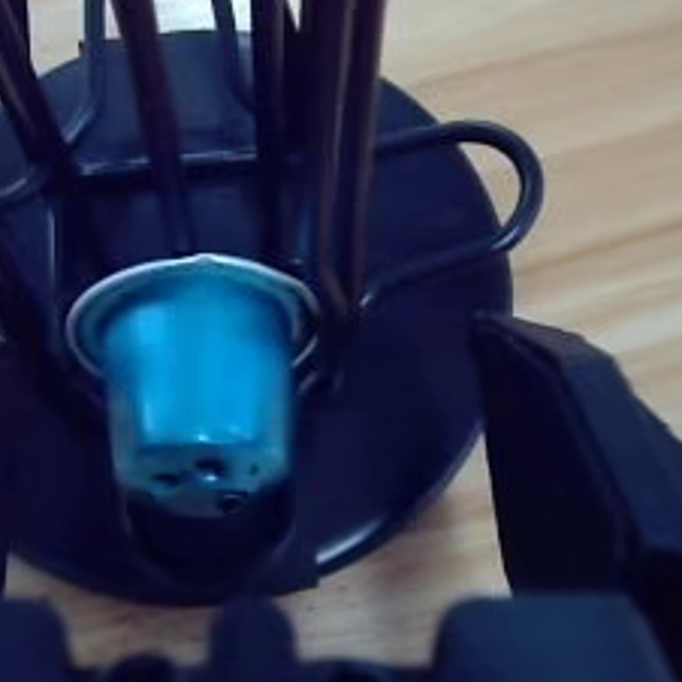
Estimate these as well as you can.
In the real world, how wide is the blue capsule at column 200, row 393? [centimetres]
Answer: 2.7 cm.
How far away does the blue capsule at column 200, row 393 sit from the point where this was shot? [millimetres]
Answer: 117 mm.
